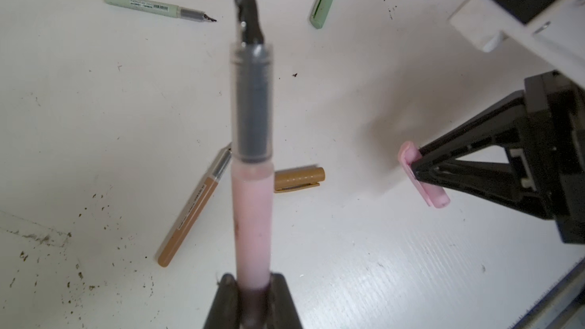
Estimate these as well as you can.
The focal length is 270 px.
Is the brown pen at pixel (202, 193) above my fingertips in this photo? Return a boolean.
true

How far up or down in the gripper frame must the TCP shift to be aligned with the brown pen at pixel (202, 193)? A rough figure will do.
64 millimetres down

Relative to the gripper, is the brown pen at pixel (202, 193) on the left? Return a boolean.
true

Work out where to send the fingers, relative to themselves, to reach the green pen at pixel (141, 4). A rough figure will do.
122 millimetres to the left, 78 millimetres up and 257 millimetres forward

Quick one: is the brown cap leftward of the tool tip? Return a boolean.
false

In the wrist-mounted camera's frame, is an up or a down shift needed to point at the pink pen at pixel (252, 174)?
up

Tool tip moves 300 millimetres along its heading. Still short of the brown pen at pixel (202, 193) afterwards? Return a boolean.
false

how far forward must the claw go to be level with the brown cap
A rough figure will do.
146 millimetres

